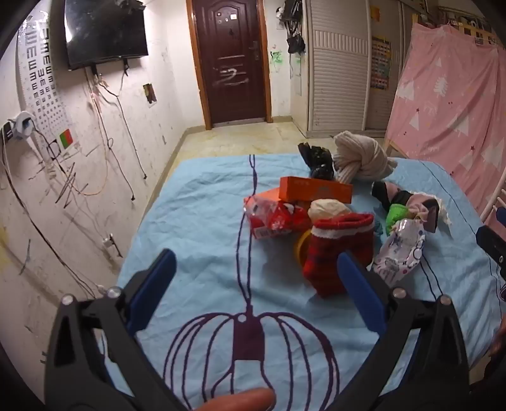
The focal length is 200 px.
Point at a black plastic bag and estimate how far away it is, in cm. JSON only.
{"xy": [318, 158], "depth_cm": 25.5}
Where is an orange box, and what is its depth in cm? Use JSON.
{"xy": [316, 189], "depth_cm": 20.5}
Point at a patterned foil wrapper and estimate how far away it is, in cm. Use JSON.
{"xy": [400, 253], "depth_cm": 12.1}
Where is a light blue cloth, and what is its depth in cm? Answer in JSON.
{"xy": [196, 221], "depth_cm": 23.4}
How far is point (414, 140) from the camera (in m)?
1.18
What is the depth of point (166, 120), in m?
1.75
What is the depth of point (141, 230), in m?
0.22
